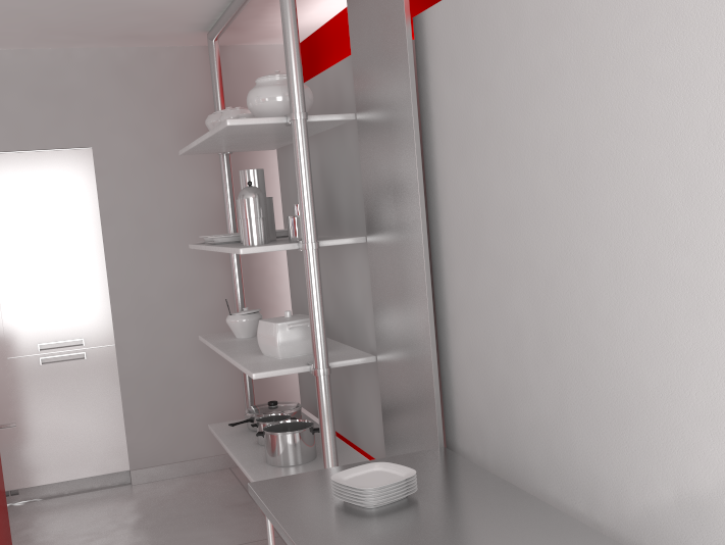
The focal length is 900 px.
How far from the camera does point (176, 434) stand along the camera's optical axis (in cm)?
558

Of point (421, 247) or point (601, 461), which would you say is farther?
point (421, 247)

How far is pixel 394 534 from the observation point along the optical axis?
239 cm

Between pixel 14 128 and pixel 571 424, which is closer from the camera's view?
pixel 571 424

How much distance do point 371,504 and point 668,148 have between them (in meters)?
1.32

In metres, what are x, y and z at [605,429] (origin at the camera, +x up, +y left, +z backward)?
(-0.40, -0.62, -2.29)

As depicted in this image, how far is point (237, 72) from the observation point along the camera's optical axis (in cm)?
562

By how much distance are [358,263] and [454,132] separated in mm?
1227

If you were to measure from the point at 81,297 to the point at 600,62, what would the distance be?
13.0 ft

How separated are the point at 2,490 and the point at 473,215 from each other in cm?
256

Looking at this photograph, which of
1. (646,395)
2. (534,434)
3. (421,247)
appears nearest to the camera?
(646,395)

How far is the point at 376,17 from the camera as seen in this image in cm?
335

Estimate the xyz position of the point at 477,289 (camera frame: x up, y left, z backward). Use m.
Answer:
(-0.06, -0.38, -2.93)

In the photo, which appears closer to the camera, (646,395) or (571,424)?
(646,395)

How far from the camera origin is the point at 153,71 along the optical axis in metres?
5.46

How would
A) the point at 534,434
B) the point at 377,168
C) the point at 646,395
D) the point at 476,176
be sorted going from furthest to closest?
the point at 377,168 > the point at 476,176 > the point at 534,434 > the point at 646,395

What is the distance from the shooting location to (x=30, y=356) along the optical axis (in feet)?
17.4

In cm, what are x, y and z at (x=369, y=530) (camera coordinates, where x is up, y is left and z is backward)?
(-70, -2, -244)

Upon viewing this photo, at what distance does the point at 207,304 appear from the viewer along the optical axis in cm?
561

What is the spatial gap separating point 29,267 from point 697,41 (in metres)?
4.34

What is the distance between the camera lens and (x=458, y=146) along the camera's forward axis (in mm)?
2961

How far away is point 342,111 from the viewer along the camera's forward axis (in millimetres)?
4077

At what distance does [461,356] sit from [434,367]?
0.12 m
